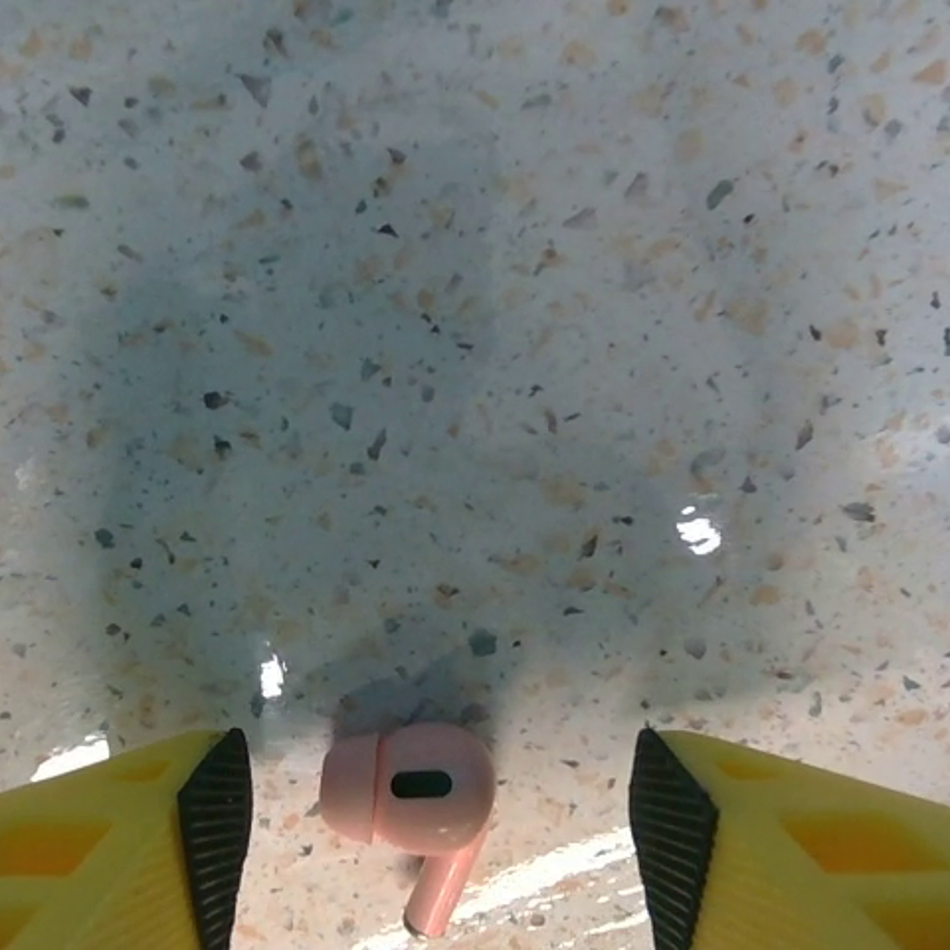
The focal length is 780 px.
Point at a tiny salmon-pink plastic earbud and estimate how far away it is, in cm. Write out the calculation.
Location: (414, 786)
Edges: (320, 803), (482, 841)
Span in the image = sqrt((482 - 320)**2 + (841 - 803)**2) = 166 px
Real span ~ 2.0 cm
Depth = focal length * real span / span in the image = 780 * 2.0 / 166 = 9.4 cm
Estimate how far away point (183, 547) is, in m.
0.091
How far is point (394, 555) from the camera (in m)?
0.093
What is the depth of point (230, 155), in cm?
7.9
